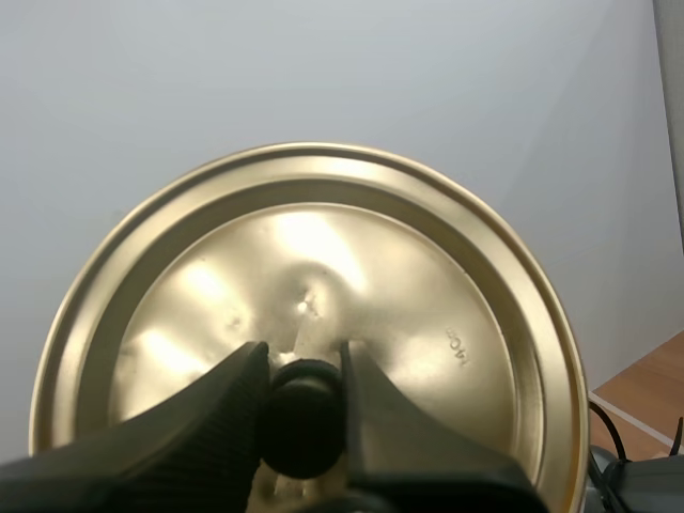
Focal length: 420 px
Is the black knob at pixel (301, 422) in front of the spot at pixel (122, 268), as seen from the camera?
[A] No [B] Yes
[B]
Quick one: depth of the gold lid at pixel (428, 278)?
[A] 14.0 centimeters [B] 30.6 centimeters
[A]
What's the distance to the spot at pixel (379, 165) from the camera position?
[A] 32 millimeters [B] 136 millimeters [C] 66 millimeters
[B]
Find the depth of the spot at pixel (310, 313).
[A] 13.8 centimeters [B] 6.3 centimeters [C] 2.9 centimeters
[A]
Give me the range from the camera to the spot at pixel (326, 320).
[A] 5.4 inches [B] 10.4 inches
[A]
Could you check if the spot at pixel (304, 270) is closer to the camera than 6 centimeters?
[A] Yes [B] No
[B]
